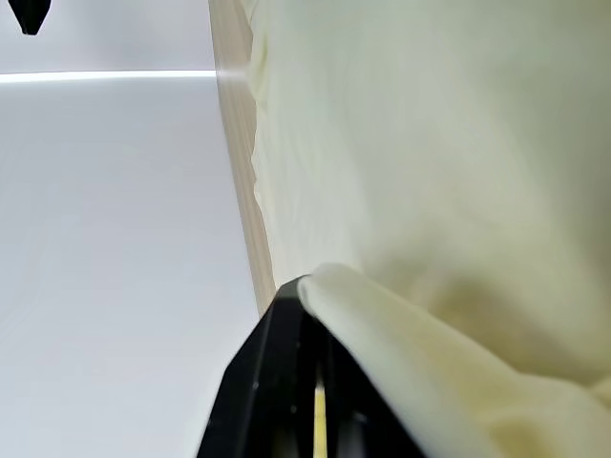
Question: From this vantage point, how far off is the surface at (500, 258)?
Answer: Approximately 9.5 centimeters

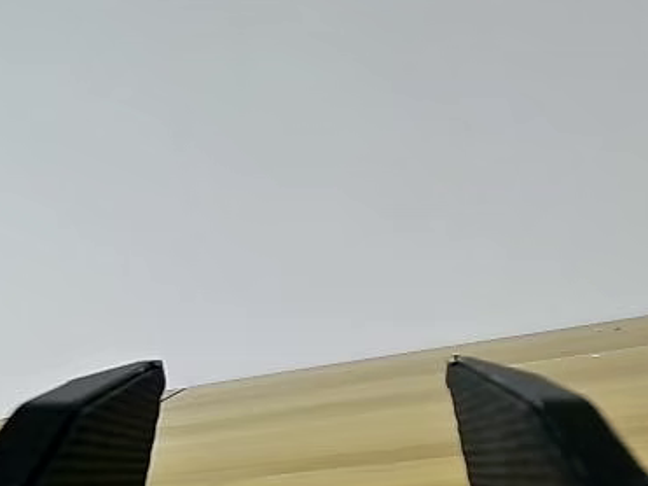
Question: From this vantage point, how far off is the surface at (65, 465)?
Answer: Approximately 6.0 centimeters

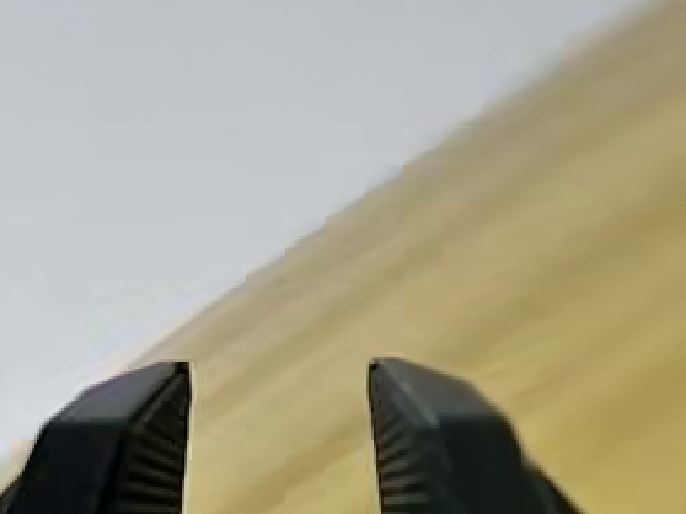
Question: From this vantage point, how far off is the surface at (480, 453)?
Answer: Approximately 7.0 centimeters

